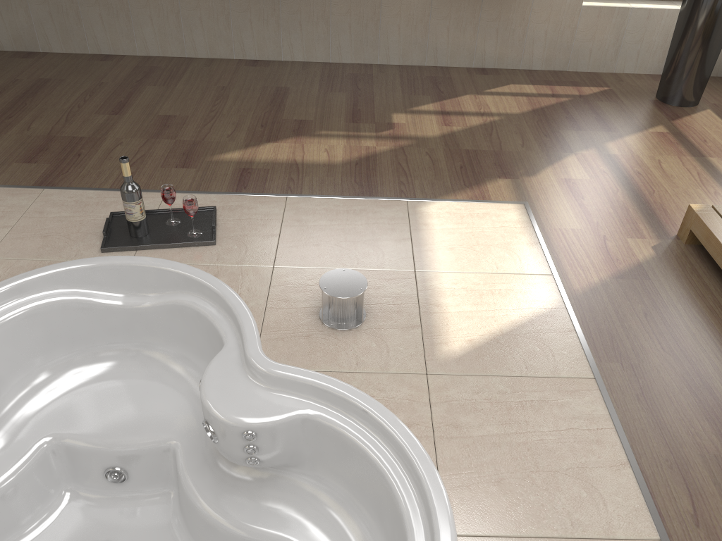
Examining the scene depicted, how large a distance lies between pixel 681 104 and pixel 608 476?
276cm

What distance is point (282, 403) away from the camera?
1.76 meters

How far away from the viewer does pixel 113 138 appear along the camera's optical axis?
2980 millimetres

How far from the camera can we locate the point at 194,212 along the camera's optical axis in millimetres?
2258

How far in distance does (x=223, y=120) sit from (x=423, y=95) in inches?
45.2

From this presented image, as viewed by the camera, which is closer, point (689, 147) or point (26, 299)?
point (26, 299)

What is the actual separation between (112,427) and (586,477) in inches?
59.1

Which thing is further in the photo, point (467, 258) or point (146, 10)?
point (146, 10)

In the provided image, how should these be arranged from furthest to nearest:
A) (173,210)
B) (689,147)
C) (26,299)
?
1. (689,147)
2. (173,210)
3. (26,299)

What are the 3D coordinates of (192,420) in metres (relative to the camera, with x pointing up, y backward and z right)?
(-0.51, -2.14, -0.57)

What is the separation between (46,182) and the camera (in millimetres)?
2623

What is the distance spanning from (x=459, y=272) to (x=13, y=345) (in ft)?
5.02

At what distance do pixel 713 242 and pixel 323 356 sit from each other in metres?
1.45

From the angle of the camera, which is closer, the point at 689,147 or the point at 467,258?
the point at 467,258

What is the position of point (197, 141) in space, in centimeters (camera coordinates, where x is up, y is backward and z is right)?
(62, -299, -78)

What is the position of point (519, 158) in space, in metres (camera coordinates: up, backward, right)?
(0.53, -2.96, 0.75)

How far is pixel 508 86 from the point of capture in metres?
3.74

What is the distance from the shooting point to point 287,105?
11.1ft

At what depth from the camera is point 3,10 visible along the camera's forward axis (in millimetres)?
3784

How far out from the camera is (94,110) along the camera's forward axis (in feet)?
10.6

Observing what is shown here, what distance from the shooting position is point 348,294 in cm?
189

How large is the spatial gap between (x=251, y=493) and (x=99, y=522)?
0.59 metres

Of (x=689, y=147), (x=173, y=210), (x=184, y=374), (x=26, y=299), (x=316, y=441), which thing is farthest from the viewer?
(x=689, y=147)
